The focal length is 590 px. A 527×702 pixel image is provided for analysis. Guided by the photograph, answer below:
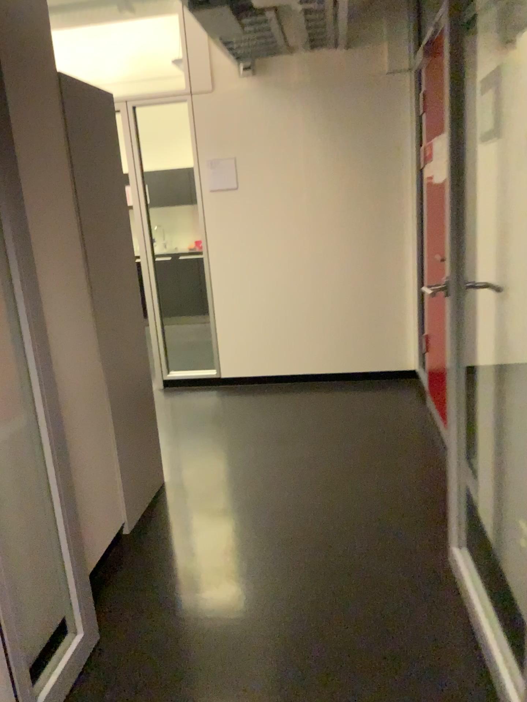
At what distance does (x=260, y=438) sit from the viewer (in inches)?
138

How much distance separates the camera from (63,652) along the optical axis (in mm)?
1772

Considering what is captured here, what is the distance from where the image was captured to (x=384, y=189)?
4.11m

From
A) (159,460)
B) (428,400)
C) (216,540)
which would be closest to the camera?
(216,540)

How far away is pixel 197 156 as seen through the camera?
4.22 metres

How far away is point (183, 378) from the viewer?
473 cm

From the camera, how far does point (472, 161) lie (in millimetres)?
1874

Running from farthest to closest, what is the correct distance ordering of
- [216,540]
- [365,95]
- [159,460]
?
[365,95]
[159,460]
[216,540]

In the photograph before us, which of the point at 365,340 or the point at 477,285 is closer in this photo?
the point at 477,285

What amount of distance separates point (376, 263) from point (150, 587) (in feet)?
9.26

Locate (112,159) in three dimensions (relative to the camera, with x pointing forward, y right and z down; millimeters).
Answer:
(2572, -656, -808)

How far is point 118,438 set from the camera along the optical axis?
2.53 meters

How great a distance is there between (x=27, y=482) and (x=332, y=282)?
2.94 metres

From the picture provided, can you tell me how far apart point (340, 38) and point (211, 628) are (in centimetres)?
350

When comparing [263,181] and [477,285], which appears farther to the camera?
[263,181]

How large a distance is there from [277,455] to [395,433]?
71 cm

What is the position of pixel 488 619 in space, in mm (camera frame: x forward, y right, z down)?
(1740, 671, 820)

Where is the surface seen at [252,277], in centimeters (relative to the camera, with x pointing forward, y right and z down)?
(438, -7, -49)

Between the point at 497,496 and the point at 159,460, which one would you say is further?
the point at 159,460

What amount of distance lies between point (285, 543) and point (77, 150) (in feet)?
5.80

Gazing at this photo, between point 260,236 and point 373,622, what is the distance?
116 inches

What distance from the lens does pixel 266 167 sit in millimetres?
4176

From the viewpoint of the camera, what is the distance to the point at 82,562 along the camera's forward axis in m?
1.96
